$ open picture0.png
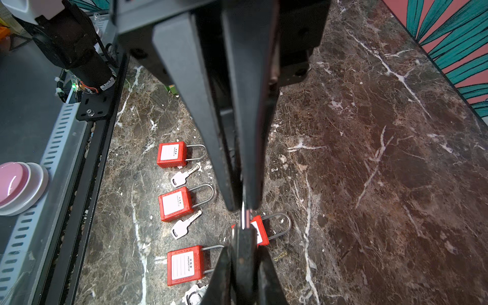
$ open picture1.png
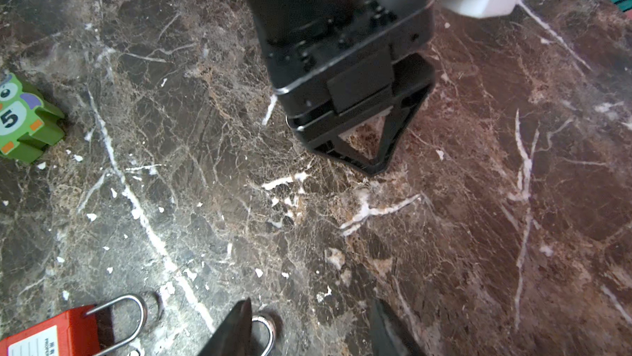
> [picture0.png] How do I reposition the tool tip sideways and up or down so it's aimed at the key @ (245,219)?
3 mm to the right / 28 mm up.
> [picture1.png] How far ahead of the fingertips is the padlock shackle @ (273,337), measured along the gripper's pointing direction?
37 mm.
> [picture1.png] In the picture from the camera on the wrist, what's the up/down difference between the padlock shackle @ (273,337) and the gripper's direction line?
78 mm down.
